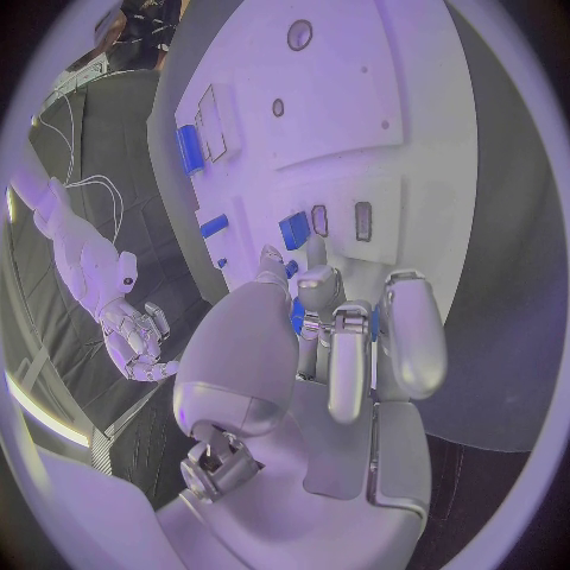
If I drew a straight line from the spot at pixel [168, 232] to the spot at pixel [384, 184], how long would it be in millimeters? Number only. 1149
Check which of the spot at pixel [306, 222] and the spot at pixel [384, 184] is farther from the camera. spot at pixel [306, 222]
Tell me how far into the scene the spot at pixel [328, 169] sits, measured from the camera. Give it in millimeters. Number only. 108
